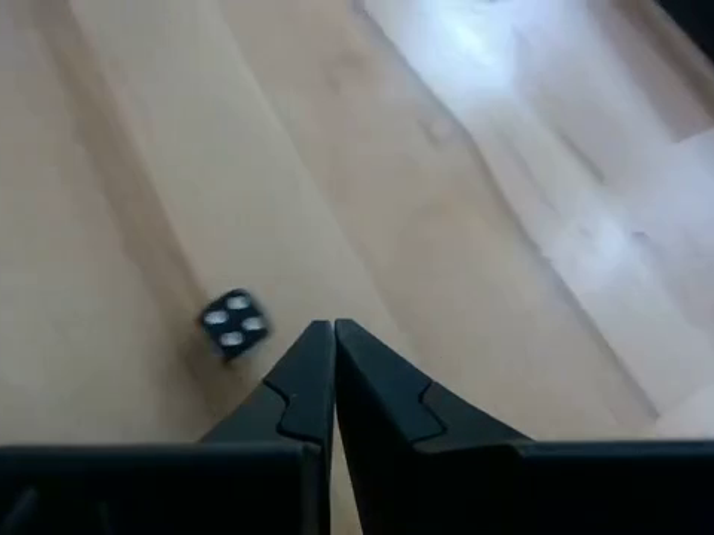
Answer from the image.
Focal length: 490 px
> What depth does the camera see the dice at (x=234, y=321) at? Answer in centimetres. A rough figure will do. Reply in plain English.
12 centimeters, roughly.
